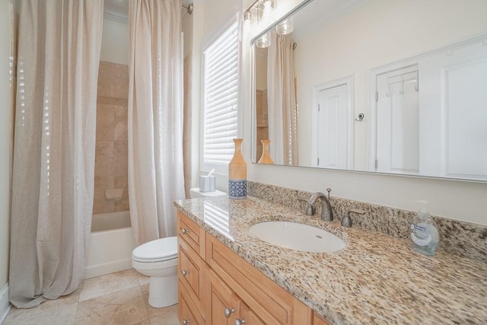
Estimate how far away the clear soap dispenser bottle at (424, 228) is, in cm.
64.6
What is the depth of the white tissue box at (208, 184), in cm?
186.1
